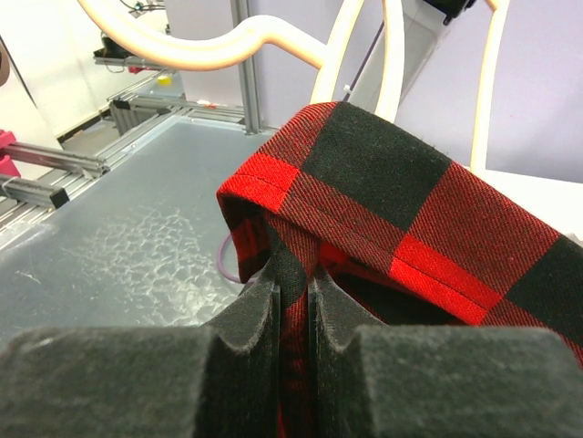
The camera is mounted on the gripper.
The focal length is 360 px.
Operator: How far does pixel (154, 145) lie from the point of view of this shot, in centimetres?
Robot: 80.0 cm.
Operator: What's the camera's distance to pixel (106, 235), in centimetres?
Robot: 56.8 cm.
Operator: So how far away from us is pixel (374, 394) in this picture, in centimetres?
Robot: 3.1 cm.
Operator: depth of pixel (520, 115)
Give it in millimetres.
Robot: 648 mm.
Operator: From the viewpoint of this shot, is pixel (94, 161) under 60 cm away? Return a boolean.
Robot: False
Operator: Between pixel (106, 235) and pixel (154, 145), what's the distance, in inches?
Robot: 11.9 in.
